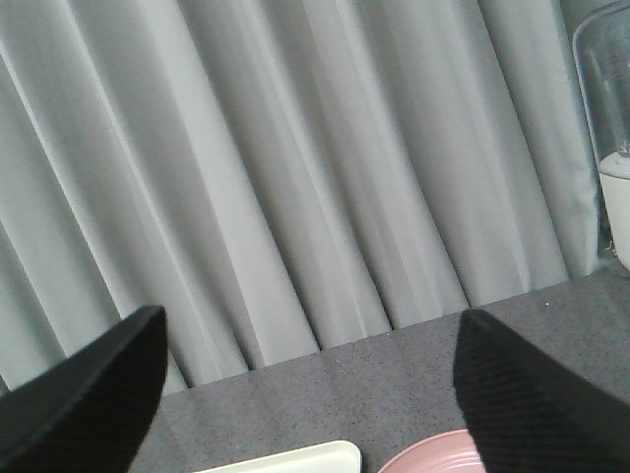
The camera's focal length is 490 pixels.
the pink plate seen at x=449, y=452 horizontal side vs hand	Right.
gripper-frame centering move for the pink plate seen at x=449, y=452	13.5 cm right, 31.0 cm down.
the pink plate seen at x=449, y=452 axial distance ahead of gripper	26.4 cm.
